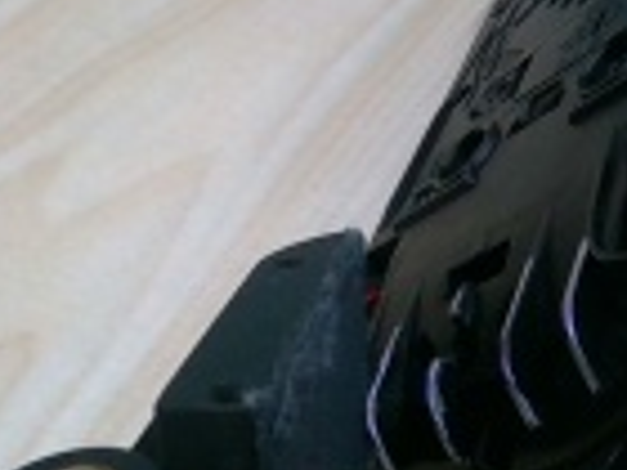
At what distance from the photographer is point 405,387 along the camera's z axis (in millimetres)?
94

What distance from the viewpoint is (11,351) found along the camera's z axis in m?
0.158

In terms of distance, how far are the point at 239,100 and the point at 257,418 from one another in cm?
12.2

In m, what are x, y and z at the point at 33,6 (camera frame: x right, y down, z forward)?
(-0.053, -0.045, 0.207)

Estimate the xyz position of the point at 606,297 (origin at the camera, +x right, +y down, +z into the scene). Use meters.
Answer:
(0.024, 0.005, 0.076)

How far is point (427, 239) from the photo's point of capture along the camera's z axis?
10.5cm

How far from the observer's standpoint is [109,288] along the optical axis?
164 mm

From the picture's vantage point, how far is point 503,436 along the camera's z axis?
8.4cm

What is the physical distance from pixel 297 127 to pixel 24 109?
49 millimetres

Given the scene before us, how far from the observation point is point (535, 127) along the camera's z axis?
0.100 metres

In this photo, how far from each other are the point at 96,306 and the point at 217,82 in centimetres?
5.1

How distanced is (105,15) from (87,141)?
1.31 inches

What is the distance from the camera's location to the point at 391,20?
19.7 centimetres

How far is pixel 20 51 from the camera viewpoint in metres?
0.200

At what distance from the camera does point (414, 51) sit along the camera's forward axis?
0.191 m

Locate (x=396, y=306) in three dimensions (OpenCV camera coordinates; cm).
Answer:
(0.9, 0.7, 10.1)

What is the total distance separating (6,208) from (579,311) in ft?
0.401
